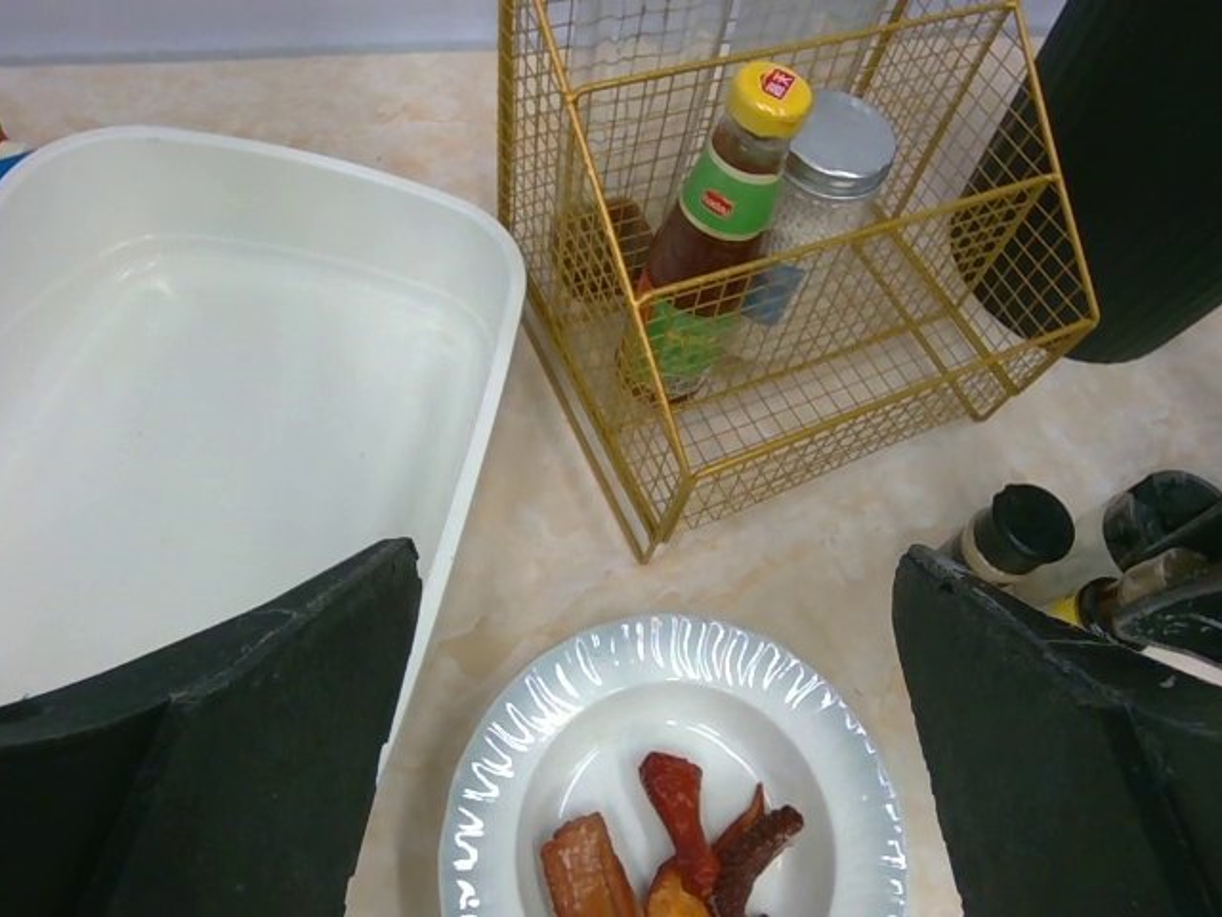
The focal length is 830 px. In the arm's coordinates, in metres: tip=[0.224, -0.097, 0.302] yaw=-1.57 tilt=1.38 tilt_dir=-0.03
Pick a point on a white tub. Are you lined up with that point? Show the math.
White tub: at (165, 400)
Going straight down, the gripper lands at: (560, 783)
Gap right in the picture ≈ -0.231 m
Gap up in the picture ≈ 0.195 m
Picture right, in the arm's axes = (cos(yaw), sin(yaw)) = (cos(-1.57), sin(-1.57)) = (0.001, -1.000)
Picture up, in the arm's axes = (-sin(yaw), cos(yaw)) = (1.000, 0.001)
Move = gap right * picture right + gap up * picture up = -0.231 * (0.001, -1.000) + 0.195 * (1.000, 0.001) = (0.195, 0.231) m
Target = tip + move = (0.224, -0.097) + (0.195, 0.231) = (0.419, 0.134) m
Length of the move = sqrt(0.195^2 + 0.231^2) = 0.302 m
Lined up (within 0.02 m)? 0.302 >= 0.02, so no
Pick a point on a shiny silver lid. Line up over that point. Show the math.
Shiny silver lid: at (844, 144)
Going straight down, the gripper lands at: (560, 783)
Gap right in the picture ≈ 0.104 m
Gap up in the picture ≈ 0.248 m
Picture right, in the arm's axes = (cos(yaw), sin(yaw)) = (cos(-1.57), sin(-1.57)) = (0.001, -1.000)
Picture up, in the arm's axes = (-sin(yaw), cos(yaw)) = (1.000, 0.001)
Move = gap right * picture right + gap up * picture up = 0.104 * (0.001, -1.000) + 0.248 * (1.000, 0.001) = (0.248, -0.104) m
Target = tip + move = (0.224, -0.097) + (0.248, -0.104) = (0.472, -0.201) m
Length of the move = sqrt(0.248^2 + (-0.104)^2) = 0.269 m
Lined up before the move (within 0.02 m)? 0.269 >= 0.02, so no
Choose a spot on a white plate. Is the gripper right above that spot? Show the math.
White plate: at (665, 682)
Going straight down, the gripper lands at: (560, 783)
Gap right in the picture ≈ 0.047 m
Gap up in the picture ≈ 0.045 m
Picture right, in the arm's axes = (cos(yaw), sin(yaw)) = (cos(-1.57), sin(-1.57)) = (0.001, -1.000)
Picture up, in the arm's axes = (-sin(yaw), cos(yaw)) = (1.000, 0.001)
Move = gap right * picture right + gap up * picture up = 0.047 * (0.001, -1.000) + 0.045 * (1.000, 0.001) = (0.045, -0.047) m
Target = tip + move = (0.224, -0.097) + (0.045, -0.047) = (0.269, -0.144) m
Length of the move = sqrt(0.045^2 + (-0.047)^2) = 0.065 m
Lined up (within 0.02 m)? 0.065 >= 0.02, so no
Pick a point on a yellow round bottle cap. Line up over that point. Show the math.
Yellow round bottle cap: at (772, 96)
Going straight down, the gripper lands at: (560, 783)
Gap right in the picture ≈ 0.056 m
Gap up in the picture ≈ 0.218 m
Picture right, in the arm's axes = (cos(yaw), sin(yaw)) = (cos(-1.57), sin(-1.57)) = (0.001, -1.000)
Picture up, in the arm's axes = (-sin(yaw), cos(yaw)) = (1.000, 0.001)
Move = gap right * picture right + gap up * picture up = 0.056 * (0.001, -1.000) + 0.218 * (1.000, 0.001) = (0.218, -0.056) m
Target = tip + move = (0.224, -0.097) + (0.218, -0.056) = (0.442, -0.153) m
Length of the move = sqrt(0.218^2 + (-0.056)^2) = 0.225 m
Lined up before the move (within 0.02 m)? 0.225 >= 0.02, so no
